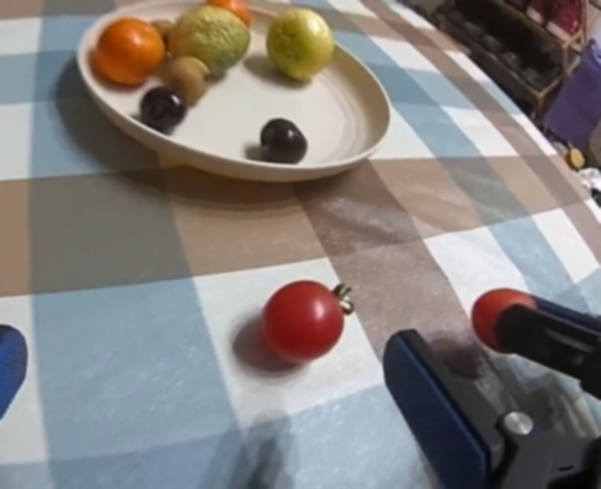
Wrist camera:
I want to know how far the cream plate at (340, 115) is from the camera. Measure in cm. The depth is 28.0 cm.
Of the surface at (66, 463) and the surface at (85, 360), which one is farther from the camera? The surface at (85, 360) is further.
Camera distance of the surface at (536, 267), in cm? Around 26.3 cm.
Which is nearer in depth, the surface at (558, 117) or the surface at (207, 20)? Should be the surface at (207, 20).
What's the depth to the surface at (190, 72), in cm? The camera is 21.6 cm from the surface at (190, 72).
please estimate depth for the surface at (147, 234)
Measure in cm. About 17.4 cm from the camera.
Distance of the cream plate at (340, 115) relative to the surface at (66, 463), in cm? Roughly 25.3 cm.
